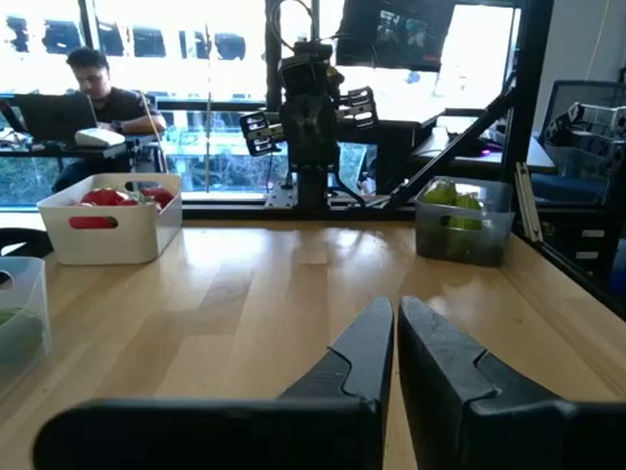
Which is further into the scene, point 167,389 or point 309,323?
point 309,323

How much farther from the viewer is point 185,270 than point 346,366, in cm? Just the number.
51.2

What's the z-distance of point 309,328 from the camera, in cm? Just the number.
44.2

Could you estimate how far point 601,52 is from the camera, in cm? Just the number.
305.1

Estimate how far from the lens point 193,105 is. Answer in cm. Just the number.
348.2

